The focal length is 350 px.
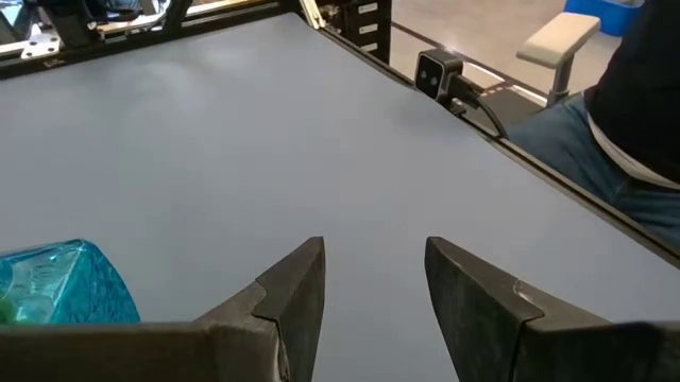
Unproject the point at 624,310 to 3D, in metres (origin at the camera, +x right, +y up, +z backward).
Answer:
(0.171, -0.071, -0.208)

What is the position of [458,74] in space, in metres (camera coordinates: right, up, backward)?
(0.123, 0.128, -0.367)

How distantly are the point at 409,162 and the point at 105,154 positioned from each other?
1.058 feet

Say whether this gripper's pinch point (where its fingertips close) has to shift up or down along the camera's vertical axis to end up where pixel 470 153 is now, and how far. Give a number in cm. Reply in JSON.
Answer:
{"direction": "up", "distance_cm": 5.8}

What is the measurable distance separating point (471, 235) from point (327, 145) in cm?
16.9

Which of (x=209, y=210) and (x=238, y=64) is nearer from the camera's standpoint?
(x=209, y=210)

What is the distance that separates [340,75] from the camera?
0.466 meters

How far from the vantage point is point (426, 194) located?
0.293m

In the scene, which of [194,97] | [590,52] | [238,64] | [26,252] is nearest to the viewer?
[26,252]

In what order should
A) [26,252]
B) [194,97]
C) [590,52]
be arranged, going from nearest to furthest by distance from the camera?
[26,252] → [194,97] → [590,52]

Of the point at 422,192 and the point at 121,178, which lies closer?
the point at 422,192

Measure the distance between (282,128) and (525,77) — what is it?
7.559ft

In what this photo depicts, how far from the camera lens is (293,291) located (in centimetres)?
7.0

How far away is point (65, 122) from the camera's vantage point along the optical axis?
0.421 m

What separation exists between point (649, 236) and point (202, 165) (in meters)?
0.381

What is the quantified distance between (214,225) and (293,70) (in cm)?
29.0

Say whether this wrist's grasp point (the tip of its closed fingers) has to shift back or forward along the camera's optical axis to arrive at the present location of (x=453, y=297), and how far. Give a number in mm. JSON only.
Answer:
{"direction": "back", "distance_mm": 25}

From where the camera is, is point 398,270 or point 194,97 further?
point 194,97

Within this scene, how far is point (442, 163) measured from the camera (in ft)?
1.049

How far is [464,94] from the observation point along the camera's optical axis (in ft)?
1.195

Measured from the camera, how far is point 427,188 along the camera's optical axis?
0.980 ft

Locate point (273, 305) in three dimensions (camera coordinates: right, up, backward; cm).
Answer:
(-1.3, -2.1, -6.5)

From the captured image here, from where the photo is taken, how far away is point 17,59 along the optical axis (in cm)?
52.8

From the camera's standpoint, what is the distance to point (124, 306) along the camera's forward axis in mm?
180

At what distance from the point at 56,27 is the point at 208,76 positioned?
273 millimetres

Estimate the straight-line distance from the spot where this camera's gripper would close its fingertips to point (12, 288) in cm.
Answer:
14.3

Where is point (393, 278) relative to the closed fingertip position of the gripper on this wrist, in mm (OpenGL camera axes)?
(24, -39, -128)
